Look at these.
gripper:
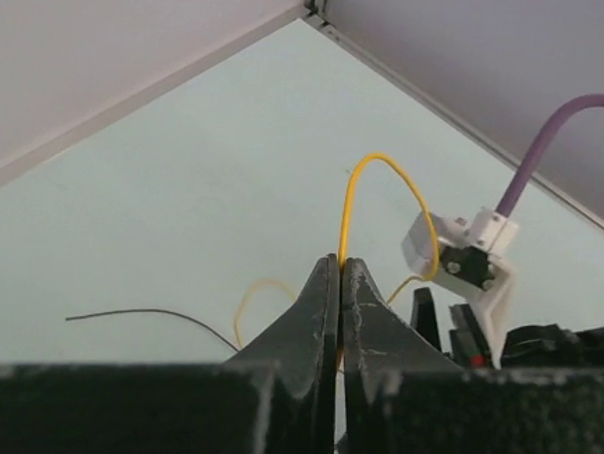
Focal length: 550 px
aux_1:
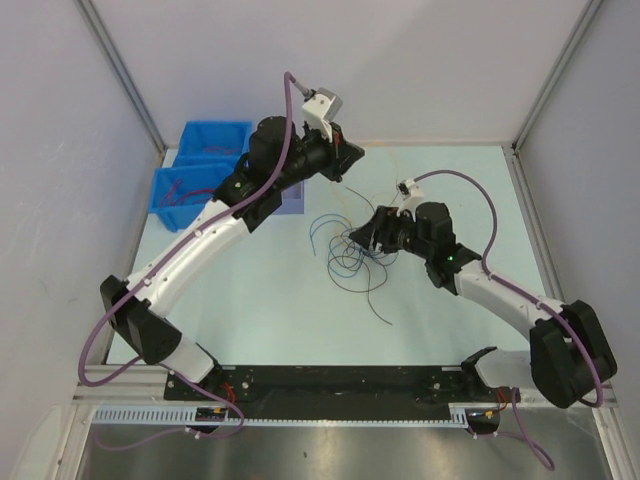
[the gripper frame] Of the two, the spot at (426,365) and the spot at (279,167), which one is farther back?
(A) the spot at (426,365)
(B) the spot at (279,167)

B

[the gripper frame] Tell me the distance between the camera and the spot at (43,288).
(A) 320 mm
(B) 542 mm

B

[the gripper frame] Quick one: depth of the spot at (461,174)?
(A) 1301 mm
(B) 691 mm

B

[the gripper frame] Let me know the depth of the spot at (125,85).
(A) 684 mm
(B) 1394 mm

A

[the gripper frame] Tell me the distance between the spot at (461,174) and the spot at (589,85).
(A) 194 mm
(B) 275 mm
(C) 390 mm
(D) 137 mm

A

